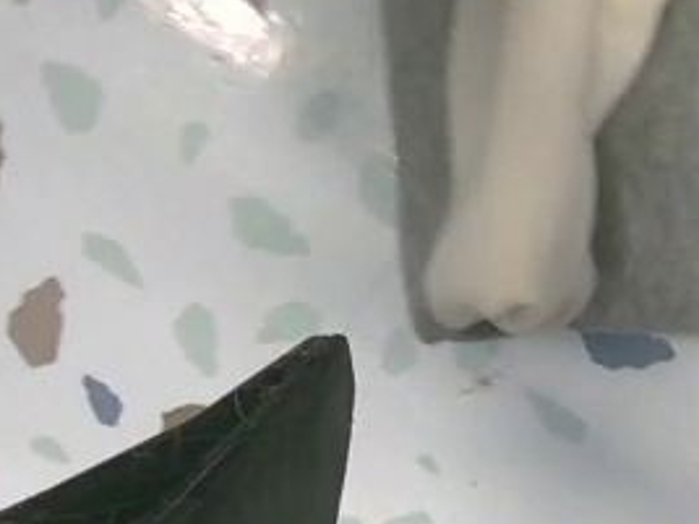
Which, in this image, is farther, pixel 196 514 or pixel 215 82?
pixel 215 82

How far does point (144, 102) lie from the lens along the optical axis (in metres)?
0.216

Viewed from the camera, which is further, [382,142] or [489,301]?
[382,142]

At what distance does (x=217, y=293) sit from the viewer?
0.223m

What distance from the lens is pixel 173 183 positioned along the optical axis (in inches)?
8.62

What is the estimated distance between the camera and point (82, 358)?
235mm

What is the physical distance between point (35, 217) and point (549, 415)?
115 millimetres

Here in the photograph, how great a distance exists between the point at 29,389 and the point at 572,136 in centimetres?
13.6

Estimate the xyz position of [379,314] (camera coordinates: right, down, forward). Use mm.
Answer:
(7, 11, 216)

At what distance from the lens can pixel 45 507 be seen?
0.302 feet

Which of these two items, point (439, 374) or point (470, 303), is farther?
point (439, 374)

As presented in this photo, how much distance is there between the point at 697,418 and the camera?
205 mm

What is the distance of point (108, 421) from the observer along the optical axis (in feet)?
0.779

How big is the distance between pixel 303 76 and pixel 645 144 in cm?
6.8

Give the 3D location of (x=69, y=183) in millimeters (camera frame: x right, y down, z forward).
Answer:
(-56, -16, 224)

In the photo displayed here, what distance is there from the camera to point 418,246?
21.0 cm

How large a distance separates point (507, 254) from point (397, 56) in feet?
0.192

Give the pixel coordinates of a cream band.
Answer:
(520,155)
